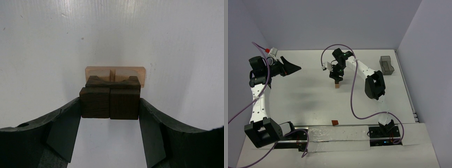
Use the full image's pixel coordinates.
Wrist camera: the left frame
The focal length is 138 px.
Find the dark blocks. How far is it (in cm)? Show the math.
Pixel: (112, 101)
Endpoints: (124, 89), (124, 119)
Span in the image = 119 - 89 = 30 px
True span ≈ 3.2 cm
Distance from the camera = focal length × true span / span in the image = 138 × 3.2 / 30 = 14.7 cm
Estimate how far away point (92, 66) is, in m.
0.21
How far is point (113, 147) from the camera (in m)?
0.28
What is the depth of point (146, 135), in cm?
10.6
